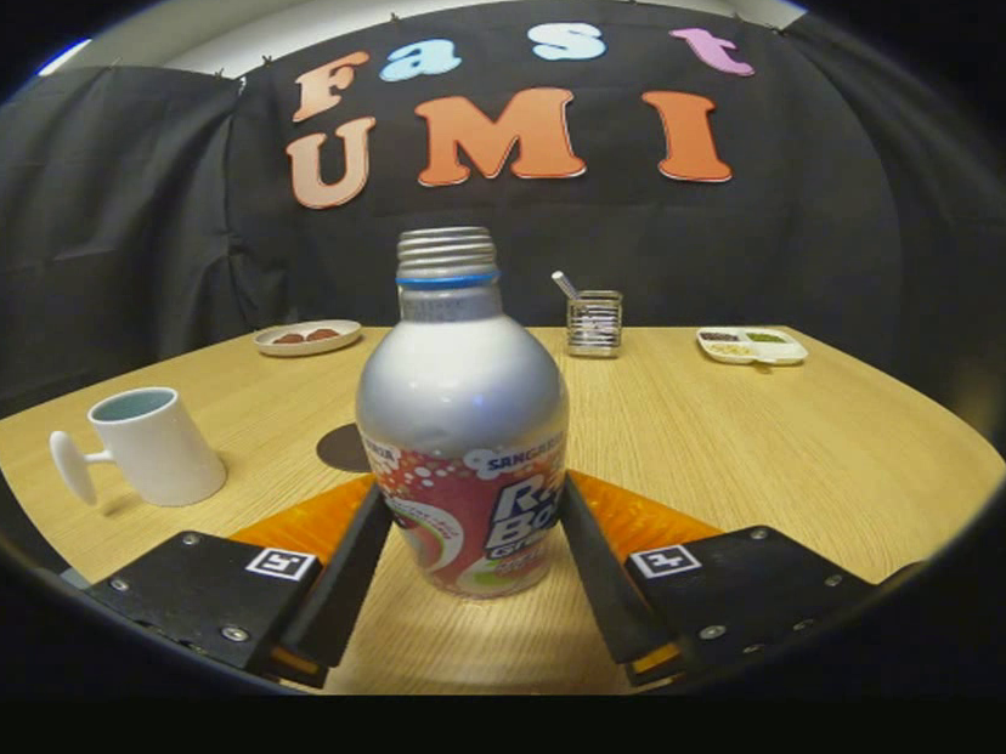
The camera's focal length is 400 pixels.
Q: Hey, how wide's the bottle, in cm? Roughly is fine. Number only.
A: 6
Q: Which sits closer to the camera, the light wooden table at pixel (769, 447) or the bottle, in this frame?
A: bottle
